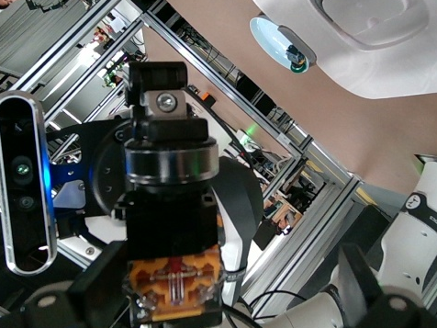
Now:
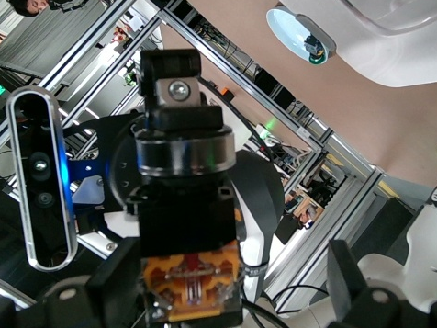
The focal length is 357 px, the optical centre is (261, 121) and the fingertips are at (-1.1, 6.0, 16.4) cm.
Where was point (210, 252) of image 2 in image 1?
[193, 256]
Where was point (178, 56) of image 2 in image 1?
[166, 69]
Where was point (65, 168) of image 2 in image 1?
[48, 172]
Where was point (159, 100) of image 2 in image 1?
[147, 111]
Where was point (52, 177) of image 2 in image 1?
[34, 181]
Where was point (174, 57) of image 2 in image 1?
[162, 69]
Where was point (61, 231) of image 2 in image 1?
[37, 235]
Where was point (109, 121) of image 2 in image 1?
[93, 127]
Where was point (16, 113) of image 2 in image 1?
out of view
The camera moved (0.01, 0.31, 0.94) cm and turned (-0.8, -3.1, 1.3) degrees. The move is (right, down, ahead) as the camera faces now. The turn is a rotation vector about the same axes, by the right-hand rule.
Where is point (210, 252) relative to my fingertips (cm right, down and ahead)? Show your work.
In image 1: (193, 256)
Lens distortion: small
With the camera's turn undone = (193, 256) rotated by (0.8, 3.1, -1.3) degrees = (216, 250)
Disparity in x = 216 - 210 = 6 px, too small to triangulate
Depth ≈ 13.4 cm
Right of the camera = (x - centre x) * depth / focal length = (210 - 261) * 13.4 / 357 = -1.9 cm
Down from the camera = (y - centre y) * depth / focal length = (252 - 121) * 13.4 / 357 = 4.9 cm
From the fingertips = (right, down, depth) - fingertips = (-1.9, 4.9, 13.4) - (-1.1, 6.0, 16.4) = (-0.8, -1.1, -3.0) cm
Between the fingers? maybe
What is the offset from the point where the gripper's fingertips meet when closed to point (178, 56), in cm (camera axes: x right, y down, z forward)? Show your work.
In image 1: (166, 69)
Lens distortion: small, but the point shifts too little to triangulate reliably
Depth ≈ 16.0 cm
Right of the camera = (x - centre x) * depth / focal length = (178 - 261) * 16.0 / 357 = -3.7 cm
Down from the camera = (y - centre y) * depth / focal length = (56 - 121) * 16.0 / 357 = -2.9 cm
From the fingertips = (right, down, depth) - fingertips = (-3.7, -2.9, 16.0) - (-1.1, 6.0, 16.4) = (-2.6, -8.9, -0.4) cm
Between the fingers? no
